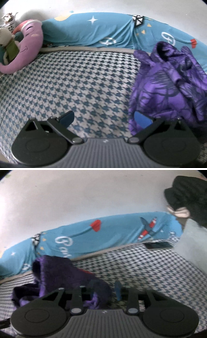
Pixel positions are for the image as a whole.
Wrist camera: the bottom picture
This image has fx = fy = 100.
Is the surface at (109, 312) at less than 100 millimeters from the camera? Reply YES or NO.
YES

How far does the surface at (109, 312) sit from the blue bedding at (90, 237), in mm? No need to be exact. Number only.
434

Of the surface at (76, 252) and the surface at (181, 305), which lies nearer to the camera?
surface at (181, 305)

